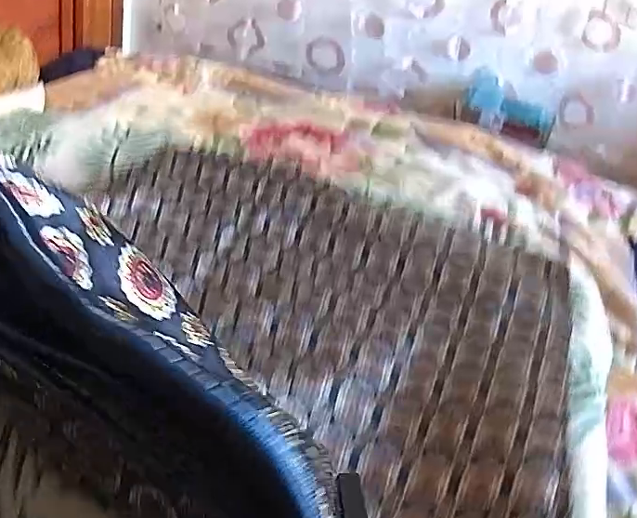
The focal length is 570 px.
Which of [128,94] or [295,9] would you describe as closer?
[128,94]

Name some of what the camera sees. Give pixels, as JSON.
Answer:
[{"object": "garment", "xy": [93, 268]}]

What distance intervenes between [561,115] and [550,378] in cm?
179.7

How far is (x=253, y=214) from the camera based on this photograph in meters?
0.320

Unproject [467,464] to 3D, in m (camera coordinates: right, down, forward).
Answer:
(0.053, 0.071, 0.189)

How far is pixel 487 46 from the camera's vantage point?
5.888 feet

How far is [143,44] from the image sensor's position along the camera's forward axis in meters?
2.182

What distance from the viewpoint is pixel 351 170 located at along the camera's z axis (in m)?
1.067

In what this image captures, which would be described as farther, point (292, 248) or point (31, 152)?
point (31, 152)

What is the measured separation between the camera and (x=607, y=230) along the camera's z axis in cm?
104.7

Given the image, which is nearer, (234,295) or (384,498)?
(384,498)

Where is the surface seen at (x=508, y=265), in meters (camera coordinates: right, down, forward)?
(0.099, 0.002, 0.292)

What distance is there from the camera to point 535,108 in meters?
1.764

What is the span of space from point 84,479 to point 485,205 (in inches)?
37.10

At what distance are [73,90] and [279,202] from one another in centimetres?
97.3

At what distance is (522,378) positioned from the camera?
0.223 meters

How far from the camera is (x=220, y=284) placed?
275 millimetres

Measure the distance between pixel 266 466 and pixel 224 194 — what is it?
0.894 feet
